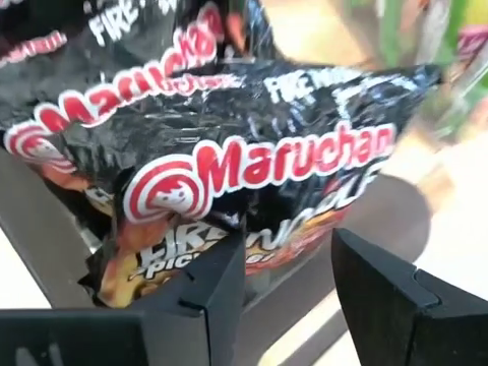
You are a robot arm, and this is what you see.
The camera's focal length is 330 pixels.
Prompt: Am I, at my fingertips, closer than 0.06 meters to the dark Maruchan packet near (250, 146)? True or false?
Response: True.

